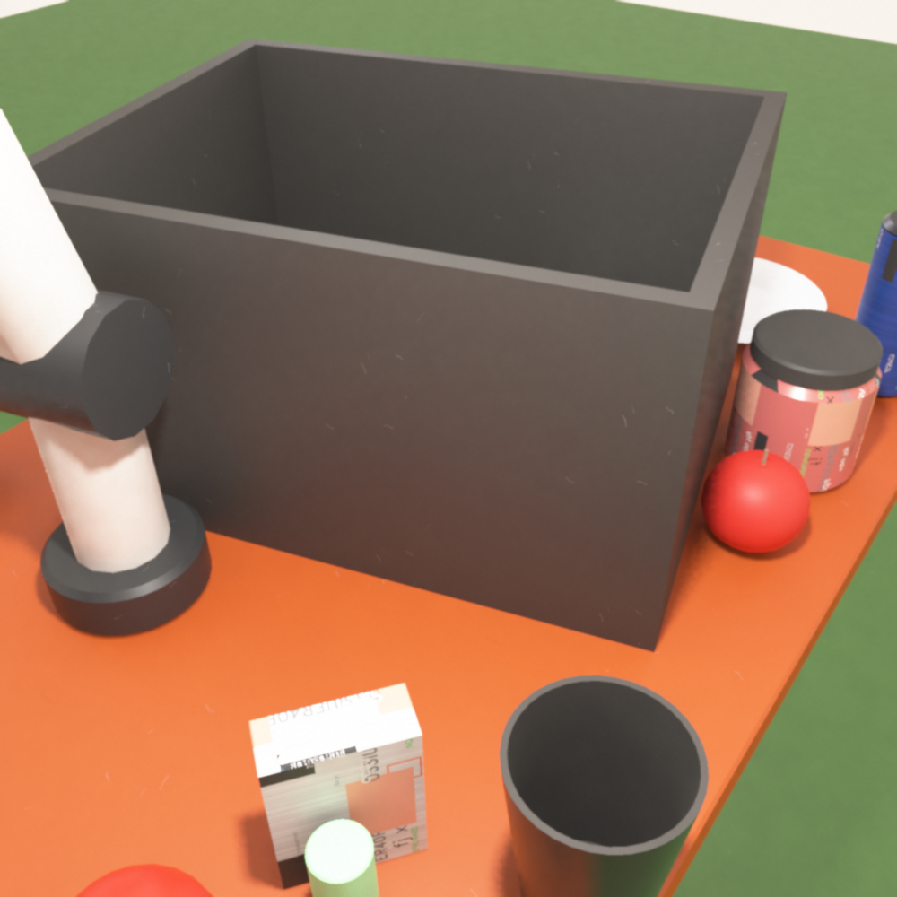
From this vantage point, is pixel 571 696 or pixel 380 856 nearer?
pixel 571 696

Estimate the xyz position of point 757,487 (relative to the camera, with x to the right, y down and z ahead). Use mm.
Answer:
(183, 23, 579)

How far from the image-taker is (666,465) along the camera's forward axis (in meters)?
0.474

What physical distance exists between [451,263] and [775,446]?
29.1 cm

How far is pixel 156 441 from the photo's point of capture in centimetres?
60.3

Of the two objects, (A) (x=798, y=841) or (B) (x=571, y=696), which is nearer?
(B) (x=571, y=696)

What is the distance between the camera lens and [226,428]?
1.877ft

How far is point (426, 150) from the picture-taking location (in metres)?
0.741

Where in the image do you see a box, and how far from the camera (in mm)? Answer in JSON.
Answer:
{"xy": [343, 775], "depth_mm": 407}

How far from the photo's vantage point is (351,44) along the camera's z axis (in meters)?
4.455

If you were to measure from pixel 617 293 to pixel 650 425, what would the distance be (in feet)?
0.228

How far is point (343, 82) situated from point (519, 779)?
535 millimetres

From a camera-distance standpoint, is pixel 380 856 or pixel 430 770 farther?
pixel 430 770

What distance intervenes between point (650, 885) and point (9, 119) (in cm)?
403.9

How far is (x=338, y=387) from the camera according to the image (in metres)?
0.521

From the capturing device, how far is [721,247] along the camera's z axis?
0.464 meters

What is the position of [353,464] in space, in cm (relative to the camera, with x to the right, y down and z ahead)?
(-5.3, 0.9, 55.1)

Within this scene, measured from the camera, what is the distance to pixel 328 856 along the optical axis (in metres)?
0.402
